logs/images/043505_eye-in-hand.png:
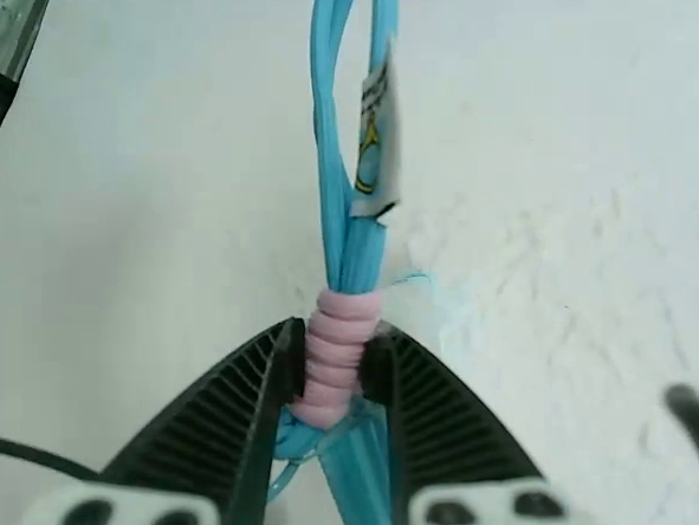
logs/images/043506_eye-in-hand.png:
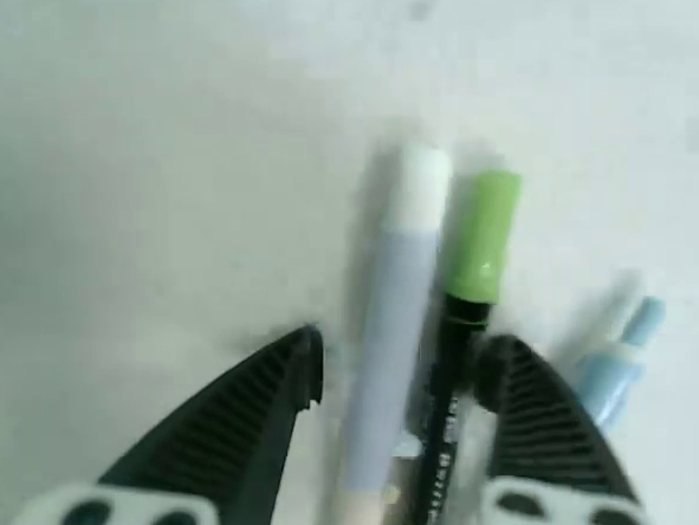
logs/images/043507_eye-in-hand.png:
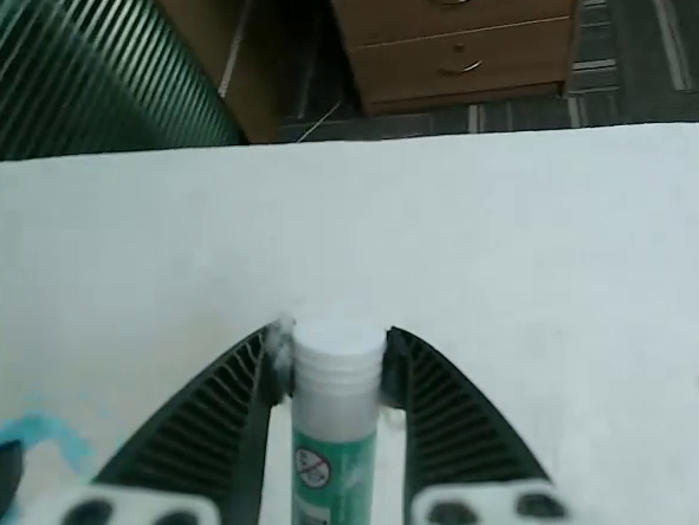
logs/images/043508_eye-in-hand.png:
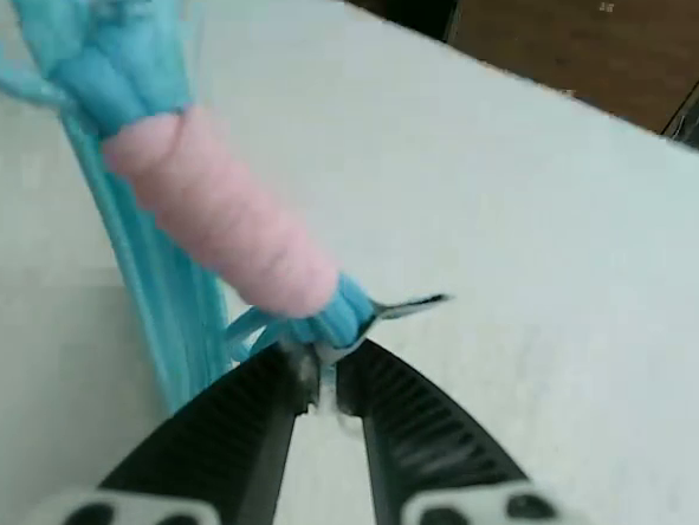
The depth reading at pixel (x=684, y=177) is 16.0 inches.
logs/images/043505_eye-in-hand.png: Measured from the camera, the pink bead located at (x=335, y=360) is 5.2 inches away.
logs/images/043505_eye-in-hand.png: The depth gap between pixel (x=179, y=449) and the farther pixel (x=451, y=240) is 9.5 inches.
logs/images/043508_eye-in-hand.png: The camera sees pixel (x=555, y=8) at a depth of 42.8 inches.
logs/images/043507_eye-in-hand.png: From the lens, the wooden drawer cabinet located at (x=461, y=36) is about 48.0 inches away.
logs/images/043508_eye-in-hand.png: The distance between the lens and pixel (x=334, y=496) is 9.3 inches.
